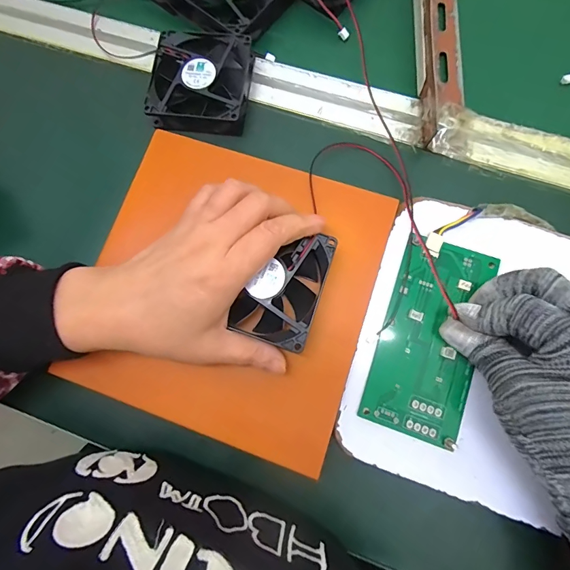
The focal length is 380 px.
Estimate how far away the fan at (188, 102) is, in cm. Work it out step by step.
Opposite edges: (149, 83), (250, 83)
Physical size ≈ 8.6 cm
Size in the image = 250 - 149 = 101 px
Distance = focal length × physical size / size in the image = 380 × 8.6 / 101 = 32.4 cm
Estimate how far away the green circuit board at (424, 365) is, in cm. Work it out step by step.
Opposite edges: (456, 246), (406, 434)
Physical size ≈ 13.6 cm
Size in the image = √((456 - 406)² + (434 - 246)²) = 195 px
Distance = focal length × physical size / size in the image = 380 × 13.6 / 195 = 26.5 cm
